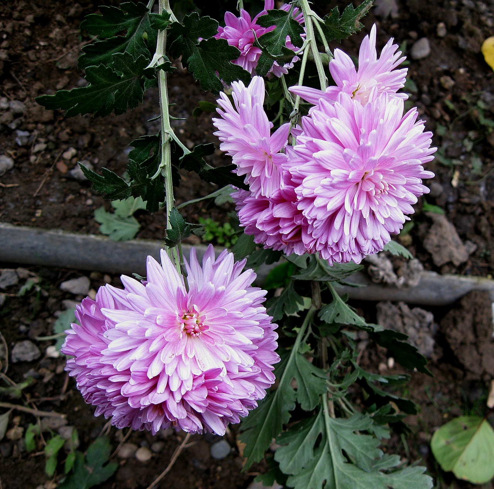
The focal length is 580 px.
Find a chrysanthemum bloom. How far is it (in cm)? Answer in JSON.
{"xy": [175, 347], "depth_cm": 20.2}
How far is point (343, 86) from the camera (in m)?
0.201
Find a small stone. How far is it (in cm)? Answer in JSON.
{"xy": [76, 286], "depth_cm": 36.2}
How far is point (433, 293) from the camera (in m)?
0.382
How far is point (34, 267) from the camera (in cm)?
35.9
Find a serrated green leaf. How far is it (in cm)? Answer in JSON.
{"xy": [281, 402], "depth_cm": 26.5}
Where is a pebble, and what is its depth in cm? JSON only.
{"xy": [25, 351], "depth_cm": 35.1}
